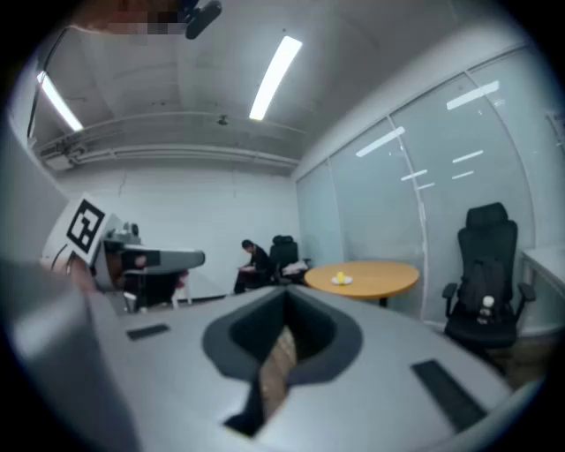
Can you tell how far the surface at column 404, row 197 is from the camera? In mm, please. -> Approximately 1092 mm
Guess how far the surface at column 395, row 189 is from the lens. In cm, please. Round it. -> Approximately 117 cm
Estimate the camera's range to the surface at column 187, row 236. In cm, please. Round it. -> Approximately 218 cm
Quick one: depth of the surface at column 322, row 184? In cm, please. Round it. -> Approximately 226 cm
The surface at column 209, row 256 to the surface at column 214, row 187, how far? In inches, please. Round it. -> Approximately 55 in
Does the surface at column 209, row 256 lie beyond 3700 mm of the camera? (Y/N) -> N
